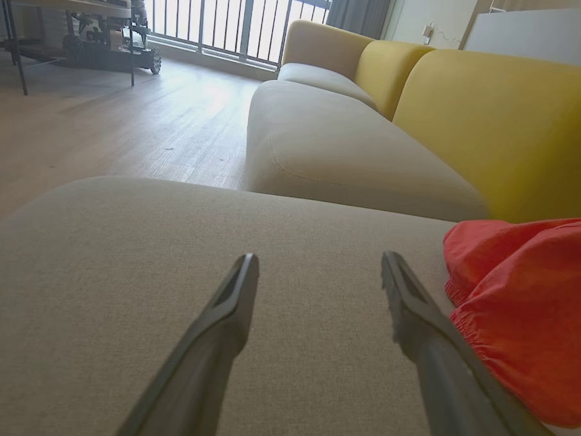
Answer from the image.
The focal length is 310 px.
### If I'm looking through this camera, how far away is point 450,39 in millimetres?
1697

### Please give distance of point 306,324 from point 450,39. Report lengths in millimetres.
2040

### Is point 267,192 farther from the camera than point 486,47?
No

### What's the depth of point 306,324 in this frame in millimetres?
239

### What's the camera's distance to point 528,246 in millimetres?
224

